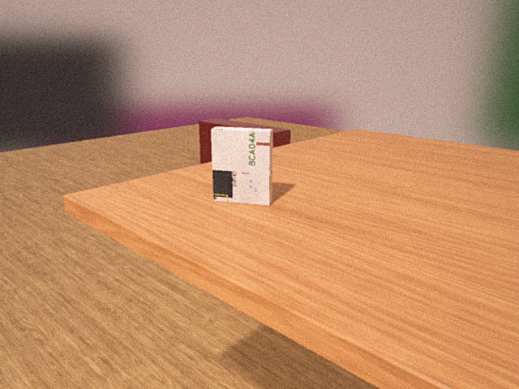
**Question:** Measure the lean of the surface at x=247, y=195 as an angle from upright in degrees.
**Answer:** 0

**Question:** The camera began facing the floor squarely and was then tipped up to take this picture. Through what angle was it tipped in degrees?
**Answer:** 72

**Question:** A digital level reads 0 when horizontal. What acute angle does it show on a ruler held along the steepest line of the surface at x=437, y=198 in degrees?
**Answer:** 0

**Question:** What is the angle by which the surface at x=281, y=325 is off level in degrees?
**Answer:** 90

